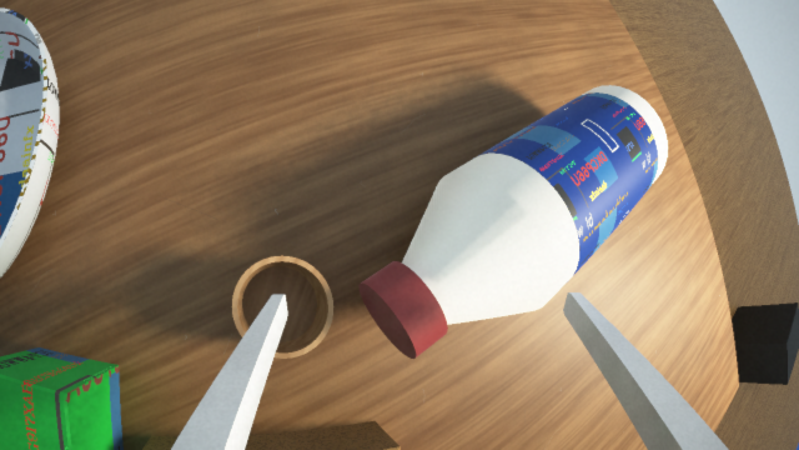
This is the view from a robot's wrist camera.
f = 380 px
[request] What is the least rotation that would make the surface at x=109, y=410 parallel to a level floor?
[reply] Around 90 degrees.
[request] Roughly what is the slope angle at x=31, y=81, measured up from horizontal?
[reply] Around 1 degree.
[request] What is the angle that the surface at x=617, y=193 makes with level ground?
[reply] Around 18 degrees.
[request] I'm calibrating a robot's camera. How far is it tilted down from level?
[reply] Around 67 degrees.
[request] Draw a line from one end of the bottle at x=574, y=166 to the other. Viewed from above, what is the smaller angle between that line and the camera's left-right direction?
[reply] Around 34 degrees.
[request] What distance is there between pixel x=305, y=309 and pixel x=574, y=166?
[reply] Around 11 cm.
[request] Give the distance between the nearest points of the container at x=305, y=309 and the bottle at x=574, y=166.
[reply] Around 1 cm.
